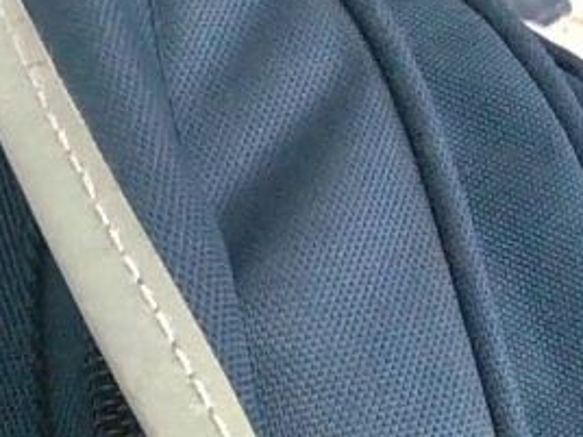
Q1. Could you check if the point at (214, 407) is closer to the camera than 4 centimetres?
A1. no

